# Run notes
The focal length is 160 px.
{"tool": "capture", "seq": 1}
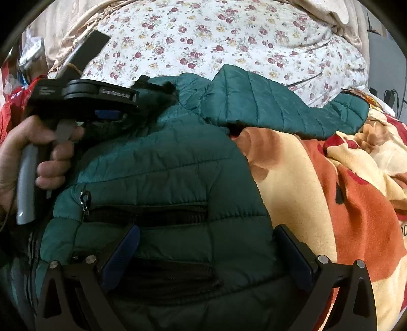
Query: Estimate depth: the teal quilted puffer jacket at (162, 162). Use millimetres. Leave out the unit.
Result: 137
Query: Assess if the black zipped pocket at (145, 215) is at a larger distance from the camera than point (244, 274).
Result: Yep.
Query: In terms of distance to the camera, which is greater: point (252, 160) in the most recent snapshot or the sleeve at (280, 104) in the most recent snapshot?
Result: sleeve at (280, 104) in the most recent snapshot
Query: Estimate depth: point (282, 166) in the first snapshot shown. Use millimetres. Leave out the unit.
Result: 147
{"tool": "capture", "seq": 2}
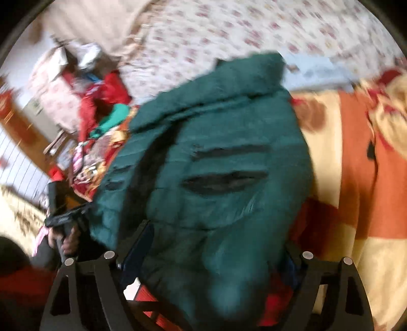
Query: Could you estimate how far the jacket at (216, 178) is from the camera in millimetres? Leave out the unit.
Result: 178
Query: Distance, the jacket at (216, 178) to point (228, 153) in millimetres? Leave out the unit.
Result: 37
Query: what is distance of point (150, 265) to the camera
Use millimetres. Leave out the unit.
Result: 153
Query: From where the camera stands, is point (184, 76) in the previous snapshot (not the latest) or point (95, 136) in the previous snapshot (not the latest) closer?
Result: point (95, 136) in the previous snapshot (not the latest)
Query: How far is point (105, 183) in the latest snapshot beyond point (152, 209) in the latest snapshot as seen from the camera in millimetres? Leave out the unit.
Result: 158
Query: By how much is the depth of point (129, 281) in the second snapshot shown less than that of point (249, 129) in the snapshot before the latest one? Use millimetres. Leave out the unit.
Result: 130
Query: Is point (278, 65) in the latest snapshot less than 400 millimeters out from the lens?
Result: Yep.
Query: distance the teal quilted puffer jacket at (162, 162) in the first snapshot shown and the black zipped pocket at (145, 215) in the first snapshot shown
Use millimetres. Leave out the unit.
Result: 53
